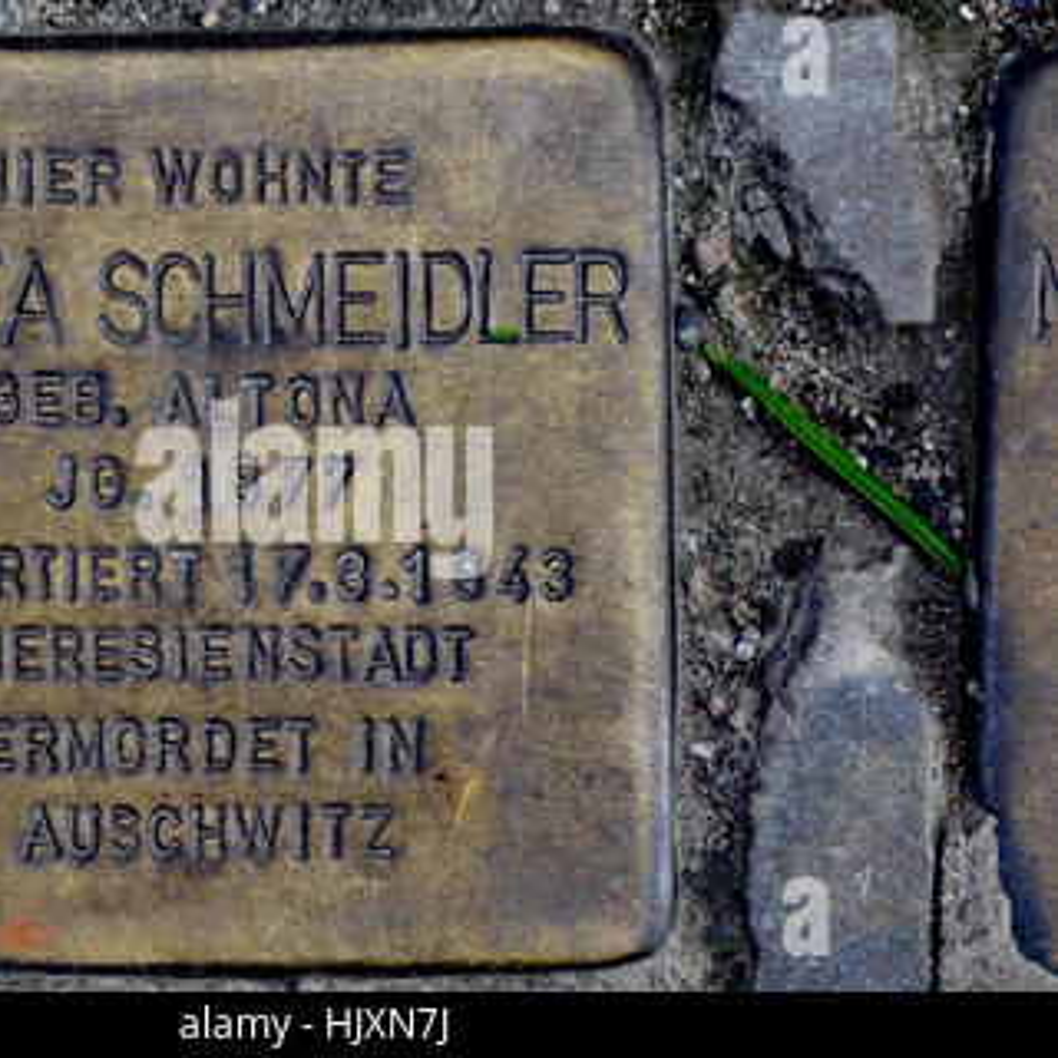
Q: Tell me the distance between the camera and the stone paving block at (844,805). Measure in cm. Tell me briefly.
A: Looks like 23.2cm.
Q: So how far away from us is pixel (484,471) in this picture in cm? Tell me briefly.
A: Roughly 22.9cm.
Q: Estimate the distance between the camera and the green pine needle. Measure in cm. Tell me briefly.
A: Depth: 23.1cm.
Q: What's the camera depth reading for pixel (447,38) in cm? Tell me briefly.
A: About 23.1cm.
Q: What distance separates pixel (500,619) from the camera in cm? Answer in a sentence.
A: The depth is 23.0cm.
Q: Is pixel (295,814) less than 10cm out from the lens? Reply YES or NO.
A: NO
